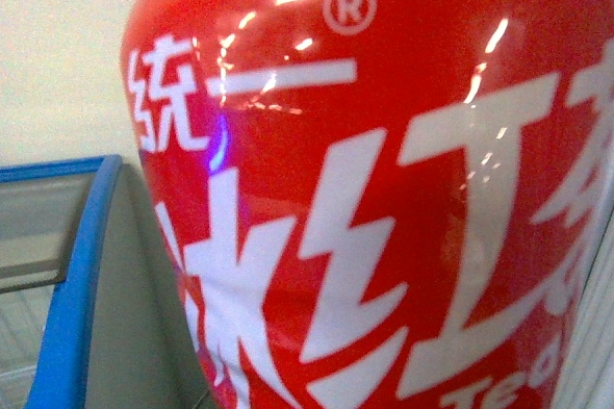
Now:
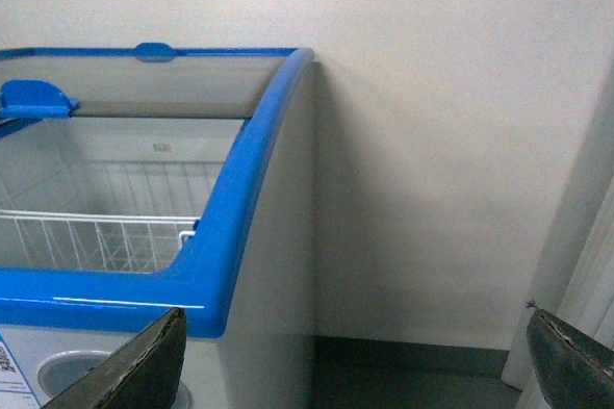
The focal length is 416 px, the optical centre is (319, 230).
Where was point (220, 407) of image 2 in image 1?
out of view
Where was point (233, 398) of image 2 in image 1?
out of view
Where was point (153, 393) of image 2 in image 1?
on the gripper
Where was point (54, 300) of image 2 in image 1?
out of view
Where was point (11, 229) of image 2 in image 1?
out of view
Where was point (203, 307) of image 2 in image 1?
out of view
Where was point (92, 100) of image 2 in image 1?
out of view
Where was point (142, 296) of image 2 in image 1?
out of view
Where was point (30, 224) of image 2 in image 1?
out of view
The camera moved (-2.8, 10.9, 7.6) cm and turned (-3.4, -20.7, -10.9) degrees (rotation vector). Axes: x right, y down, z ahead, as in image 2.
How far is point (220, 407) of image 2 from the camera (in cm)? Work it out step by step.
Same point in image 1: out of view, so can't triangulate
Estimated depth ≈ 28.5 cm
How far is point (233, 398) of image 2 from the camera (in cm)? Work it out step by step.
Same point in image 1: out of view, so can't triangulate
Estimated depth ≈ 28.5 cm
